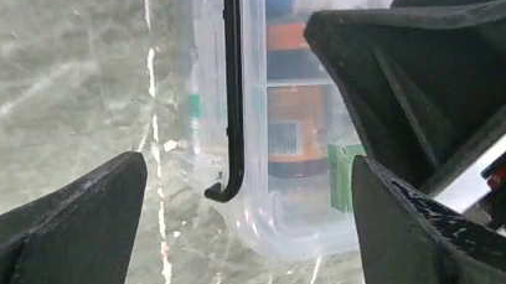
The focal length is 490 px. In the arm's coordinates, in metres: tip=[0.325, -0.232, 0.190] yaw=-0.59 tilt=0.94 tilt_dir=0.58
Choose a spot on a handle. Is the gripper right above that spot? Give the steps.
Handle: at (222, 194)
Where the gripper would land: (140, 129)
Error right in the picture ≈ 0.007 m
Error up in the picture ≈ -0.019 m
Picture right, in the arm's axes = (cos(yaw), sin(yaw)) = (cos(-0.59), sin(-0.59)) = (0.831, -0.556)
Picture up, in the arm's axes = (-sin(yaw), cos(yaw)) = (0.556, 0.831)
Move = error right × picture right + error up × picture up = 0.007 × (0.831, -0.556) + (-0.019) × (0.556, 0.831) = (-0.005, -0.020) m
Target = tip + move = (0.325, -0.232) + (-0.005, -0.020) = (0.320, -0.252) m
Length of the move = √((-0.005)² + (-0.020)²) = 0.021 m
Lined up (within 0.02 m)? 0.021 ≥ 0.02, so no
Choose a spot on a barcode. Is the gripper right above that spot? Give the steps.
Barcode: at (283, 134)
Where the gripper would land: (140, 129)
Error right in the picture ≈ 0.034 m
Error up in the picture ≈ 0.005 m
Picture right, in the arm's axes = (cos(yaw), sin(yaw)) = (cos(-0.59), sin(-0.59)) = (0.831, -0.556)
Picture up, in the arm's axes = (-sin(yaw), cos(yaw)) = (0.556, 0.831)
Move = error right × picture right + error up × picture up = 0.034 × (0.831, -0.556) + 0.005 × (0.556, 0.831) = (0.031, -0.015) m
Target = tip + move = (0.325, -0.232) + (0.031, -0.015) = (0.356, -0.247) m
Length of the move = √(0.031² + (-0.015)²) = 0.034 m
Lined up (within 0.02 m)? 0.034 ≥ 0.02, so no
